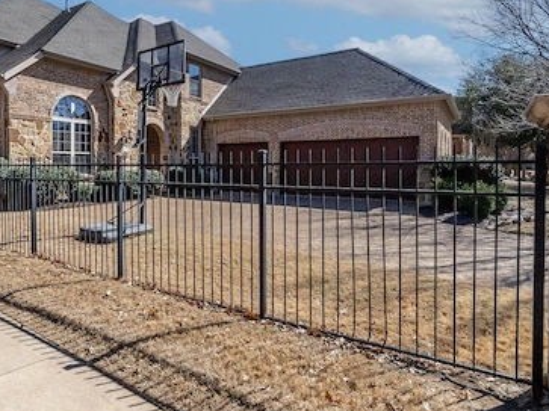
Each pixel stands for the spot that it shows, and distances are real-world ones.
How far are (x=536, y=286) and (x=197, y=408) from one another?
8.05ft

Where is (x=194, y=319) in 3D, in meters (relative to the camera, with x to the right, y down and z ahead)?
(-0.84, 1.15, 4.82)

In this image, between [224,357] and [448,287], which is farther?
[448,287]

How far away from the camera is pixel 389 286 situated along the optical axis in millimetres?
6683

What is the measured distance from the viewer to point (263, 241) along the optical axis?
4.90 m

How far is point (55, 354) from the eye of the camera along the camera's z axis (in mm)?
3908

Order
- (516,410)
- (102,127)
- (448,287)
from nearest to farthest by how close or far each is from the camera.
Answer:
1. (516,410)
2. (448,287)
3. (102,127)

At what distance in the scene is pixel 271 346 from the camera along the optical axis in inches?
167

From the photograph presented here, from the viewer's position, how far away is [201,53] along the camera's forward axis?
21286 millimetres

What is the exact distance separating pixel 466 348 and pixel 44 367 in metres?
3.70

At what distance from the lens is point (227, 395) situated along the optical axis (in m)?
3.40

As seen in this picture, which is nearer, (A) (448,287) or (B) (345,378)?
(B) (345,378)

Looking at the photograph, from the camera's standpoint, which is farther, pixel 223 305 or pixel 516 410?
pixel 223 305

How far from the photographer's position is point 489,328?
5236 mm

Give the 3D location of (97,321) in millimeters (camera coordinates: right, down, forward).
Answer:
(-1787, 1154, 4593)

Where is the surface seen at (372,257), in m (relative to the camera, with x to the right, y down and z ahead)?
(1.69, 0.90, 8.92)

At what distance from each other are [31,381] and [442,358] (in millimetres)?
3258

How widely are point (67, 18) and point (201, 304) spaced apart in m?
16.8

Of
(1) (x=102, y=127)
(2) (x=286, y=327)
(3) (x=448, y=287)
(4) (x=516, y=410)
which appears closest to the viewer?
(4) (x=516, y=410)

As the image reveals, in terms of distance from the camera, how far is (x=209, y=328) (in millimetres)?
4597

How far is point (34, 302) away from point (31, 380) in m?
1.83

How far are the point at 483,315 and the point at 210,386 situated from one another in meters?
3.48

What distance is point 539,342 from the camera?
362cm
